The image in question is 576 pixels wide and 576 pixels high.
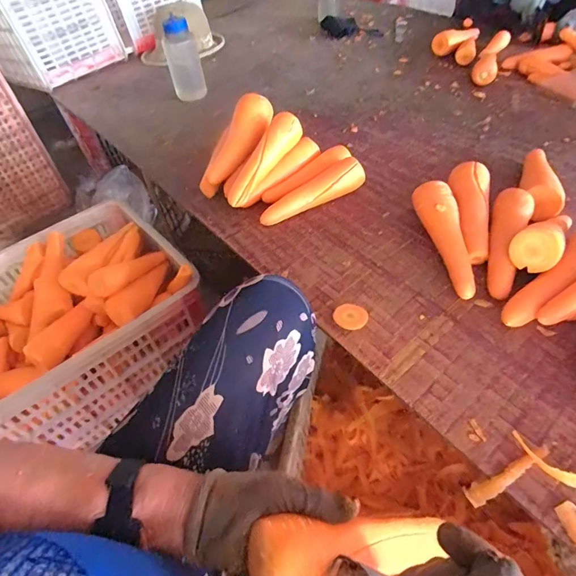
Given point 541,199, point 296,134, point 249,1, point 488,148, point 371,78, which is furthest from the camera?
point 249,1

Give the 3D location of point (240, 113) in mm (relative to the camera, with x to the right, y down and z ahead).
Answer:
(-86, -319, 701)

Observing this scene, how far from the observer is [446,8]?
1685 millimetres

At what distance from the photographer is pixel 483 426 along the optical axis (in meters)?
0.408

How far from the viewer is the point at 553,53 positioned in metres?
0.942

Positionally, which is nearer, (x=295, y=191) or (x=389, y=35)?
(x=295, y=191)

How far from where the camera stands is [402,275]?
55.5cm

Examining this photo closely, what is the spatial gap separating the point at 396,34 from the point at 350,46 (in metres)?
0.157

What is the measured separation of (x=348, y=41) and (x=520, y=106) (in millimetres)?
574

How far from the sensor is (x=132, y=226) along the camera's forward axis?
0.789 metres

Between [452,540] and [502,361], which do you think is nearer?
[452,540]

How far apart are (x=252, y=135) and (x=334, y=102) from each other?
13.19 inches

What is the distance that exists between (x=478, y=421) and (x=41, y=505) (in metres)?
0.415

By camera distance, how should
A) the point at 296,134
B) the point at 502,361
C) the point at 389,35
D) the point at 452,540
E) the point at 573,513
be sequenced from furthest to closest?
1. the point at 389,35
2. the point at 296,134
3. the point at 502,361
4. the point at 573,513
5. the point at 452,540

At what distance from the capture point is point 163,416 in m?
0.374

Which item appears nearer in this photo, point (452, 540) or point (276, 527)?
point (452, 540)

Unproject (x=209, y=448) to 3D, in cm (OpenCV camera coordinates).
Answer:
(-7.7, 15.6, 37.4)

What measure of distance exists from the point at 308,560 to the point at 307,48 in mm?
1297

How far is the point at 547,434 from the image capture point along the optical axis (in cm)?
39.8

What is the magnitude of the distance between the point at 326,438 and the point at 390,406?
0.365 feet

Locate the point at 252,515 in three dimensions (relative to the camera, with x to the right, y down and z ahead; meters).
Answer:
(-0.028, 0.181, 0.305)

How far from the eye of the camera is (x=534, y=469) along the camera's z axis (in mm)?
377

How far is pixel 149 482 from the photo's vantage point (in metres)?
0.323
